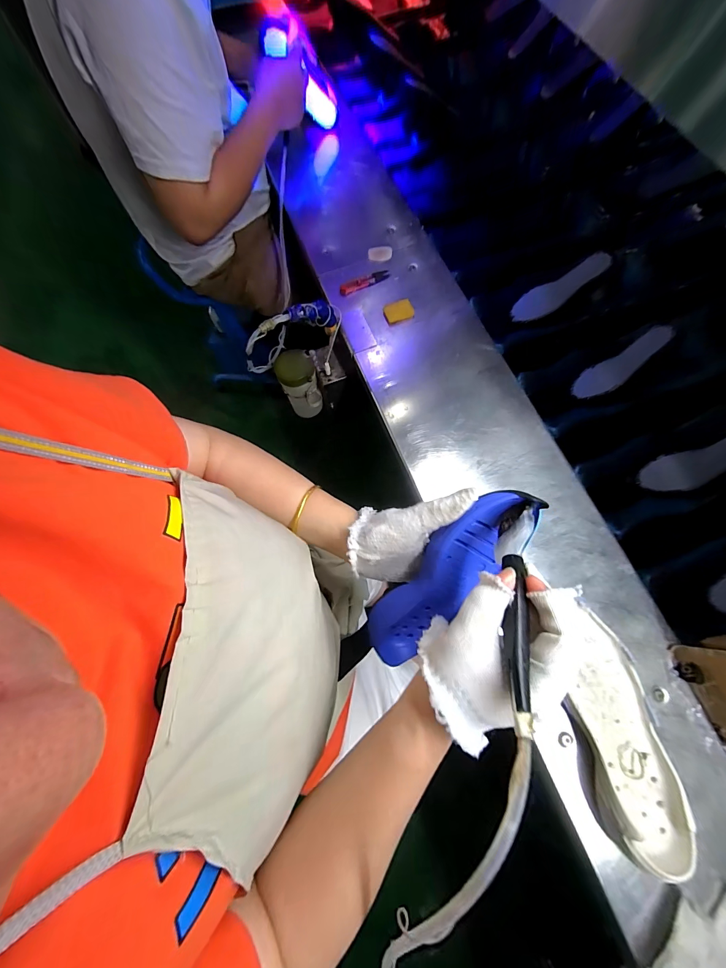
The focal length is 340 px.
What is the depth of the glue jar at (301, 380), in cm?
71.1
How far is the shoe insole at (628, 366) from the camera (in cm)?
60.5
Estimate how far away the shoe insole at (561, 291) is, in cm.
64.7
